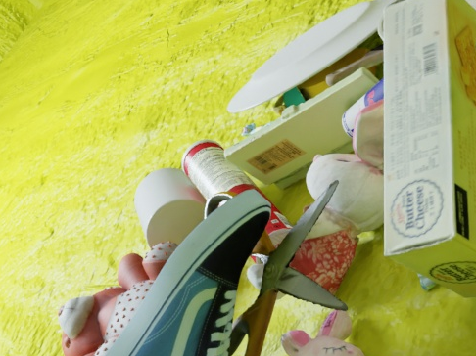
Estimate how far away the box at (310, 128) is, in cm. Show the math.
Opposite edges: (230, 161), (376, 79)
Physical size across the view ≈ 16.9 cm
Size in the image = √((376 - 230)² + (161 - 79)²) = 167 px
Focal length ≈ 900 px
Depth = focal length × physical size / size in the image = 900 × 16.9 / 167 = 91.1 cm
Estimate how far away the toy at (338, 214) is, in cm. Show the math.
Opposite edges: (365, 109), (333, 292)
Physical size across the view ≈ 16.1 cm
Size in the image = √((365 - 333)² + (292 - 109)²) = 186 px
Depth = focal length × physical size / size in the image = 900 × 16.1 / 186 = 77.9 cm
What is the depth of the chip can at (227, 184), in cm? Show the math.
Opposite edges: (189, 147), (278, 244)
Physical size across the view ≈ 13.5 cm
Size in the image = √((278 - 189)² + (244 - 147)²) = 132 px
Depth = focal length × physical size / size in the image = 900 × 13.5 / 132 = 92.0 cm
